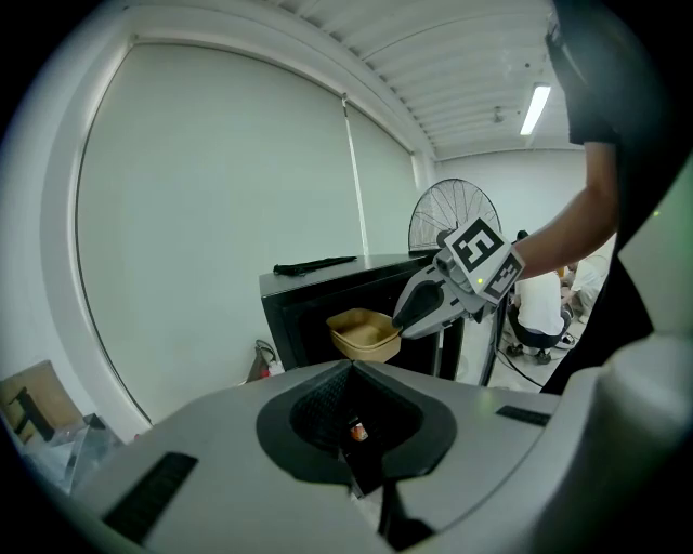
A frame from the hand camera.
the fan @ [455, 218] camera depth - 96.6 centimetres
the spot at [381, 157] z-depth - 173.9 centimetres
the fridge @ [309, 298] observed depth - 20.3 centimetres
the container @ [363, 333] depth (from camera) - 36.3 centimetres
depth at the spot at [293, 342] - 19.9 centimetres
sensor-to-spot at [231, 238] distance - 71.2 centimetres
